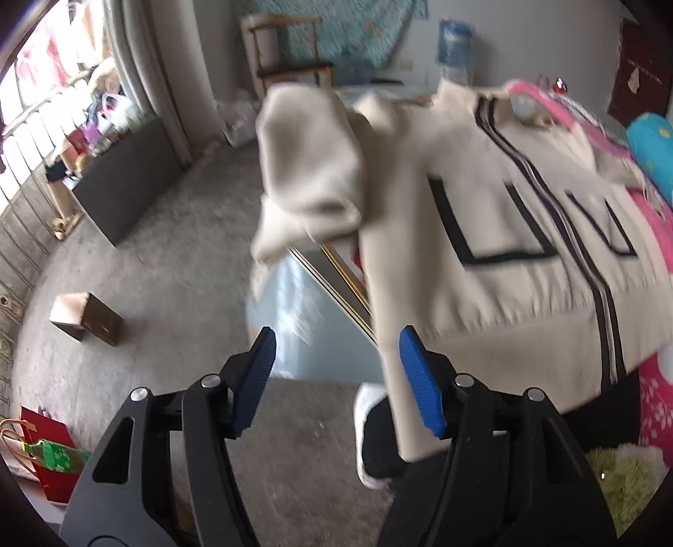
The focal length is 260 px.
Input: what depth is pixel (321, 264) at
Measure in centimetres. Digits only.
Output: 21.5
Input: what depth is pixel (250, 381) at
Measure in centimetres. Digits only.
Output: 7.7
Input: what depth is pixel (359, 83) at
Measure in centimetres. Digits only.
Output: 146.9
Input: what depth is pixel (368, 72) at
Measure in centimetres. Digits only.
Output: 150.8
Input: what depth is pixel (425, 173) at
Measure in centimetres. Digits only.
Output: 26.4
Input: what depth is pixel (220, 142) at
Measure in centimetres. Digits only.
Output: 137.2
